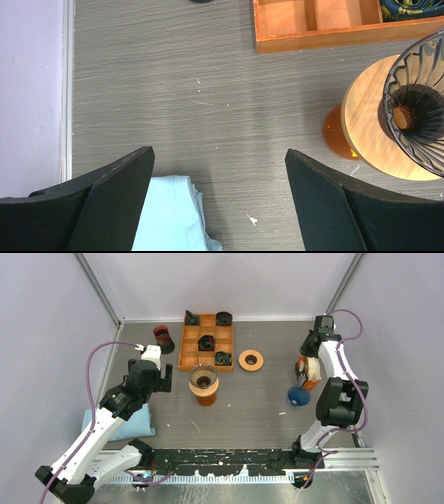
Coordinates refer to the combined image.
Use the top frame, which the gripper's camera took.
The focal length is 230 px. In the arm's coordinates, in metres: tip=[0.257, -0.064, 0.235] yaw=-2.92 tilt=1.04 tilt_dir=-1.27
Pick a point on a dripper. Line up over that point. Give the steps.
Dripper: at (414, 99)
Spot straight below the gripper: (237, 159)
Offset right in the picture ≈ 0.178 m
Offset up in the picture ≈ 0.054 m
Picture right, in the arm's axes = (cos(yaw), sin(yaw)) = (cos(-2.92), sin(-2.92)) = (-0.976, -0.220)
Picture up, in the arm's axes = (-sin(yaw), cos(yaw)) = (0.220, -0.976)
Move = offset right × picture right + offset up × picture up = 0.178 × (-0.976, -0.220) + 0.054 × (0.220, -0.976) = (-0.162, -0.092) m
Goal = tip + move = (0.257, -0.064) + (-0.162, -0.092) = (0.095, -0.156) m
Distance to move = √((-0.162)² + (-0.092)²) = 0.186 m
Lined up to begin with (within 0.02 m)? 0.186 ≥ 0.02, so no
